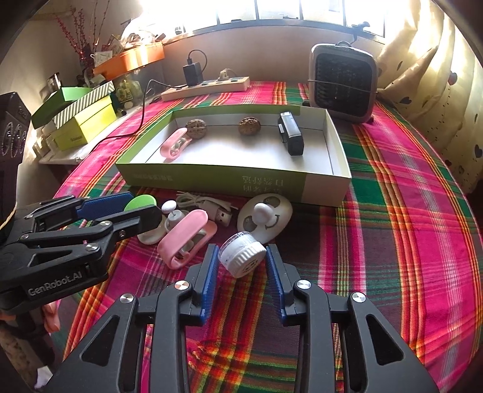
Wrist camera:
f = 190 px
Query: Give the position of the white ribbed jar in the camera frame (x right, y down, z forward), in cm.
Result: (0.1, 3.1, 10.3)
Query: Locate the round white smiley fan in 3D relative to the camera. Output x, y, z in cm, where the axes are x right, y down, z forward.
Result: (1.8, 0.6, 12.7)
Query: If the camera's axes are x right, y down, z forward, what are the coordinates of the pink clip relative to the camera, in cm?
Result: (-3.8, 2.5, 12.2)
